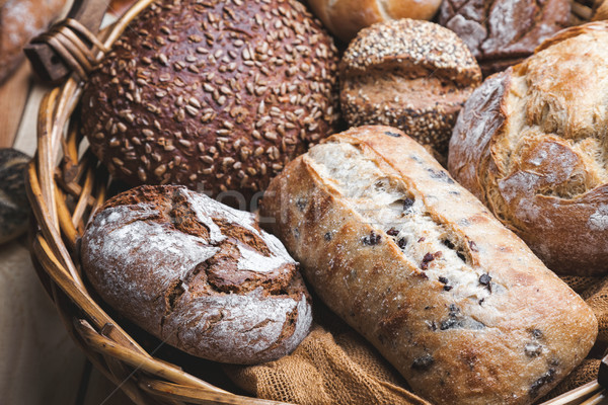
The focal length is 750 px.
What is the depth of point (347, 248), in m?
0.43
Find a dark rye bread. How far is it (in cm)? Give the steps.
Location: (197, 275)
Opposite edges: (93, 221), (306, 332)
Size in the image = sqrt((306 - 93)**2 + (332 - 221)**2) = 240 px
Physical size ~ 13.3 cm
Distance = focal length * physical size / size in the image = 750 * 13.3 / 240 = 41.6 cm
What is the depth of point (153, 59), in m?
0.50
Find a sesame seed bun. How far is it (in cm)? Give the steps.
Location: (408, 80)
Opposite edges: (340, 64), (469, 94)
Size in the image = sqrt((469 - 340)**2 + (94 - 64)**2) = 132 px
Physical size ~ 9.2 cm
Distance = focal length * physical size / size in the image = 750 * 9.2 / 132 = 52.3 cm
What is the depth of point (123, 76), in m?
0.50
